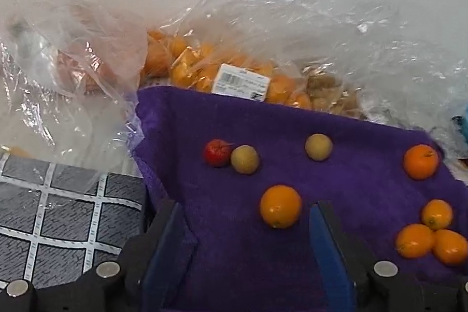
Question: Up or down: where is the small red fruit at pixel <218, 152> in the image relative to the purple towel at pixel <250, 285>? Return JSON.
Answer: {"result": "up"}

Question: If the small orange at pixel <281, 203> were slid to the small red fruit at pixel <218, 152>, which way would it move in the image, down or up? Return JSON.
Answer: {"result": "up"}

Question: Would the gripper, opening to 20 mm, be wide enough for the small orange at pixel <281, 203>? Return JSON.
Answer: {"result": false}

